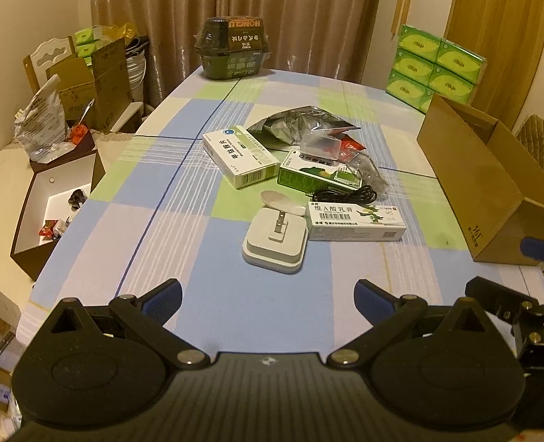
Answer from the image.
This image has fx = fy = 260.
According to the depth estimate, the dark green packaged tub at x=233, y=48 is 21.6 inches from the camera.
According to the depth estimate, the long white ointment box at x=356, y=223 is 11.6 inches from the camera.
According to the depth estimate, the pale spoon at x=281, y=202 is 13.1 inches from the camera.
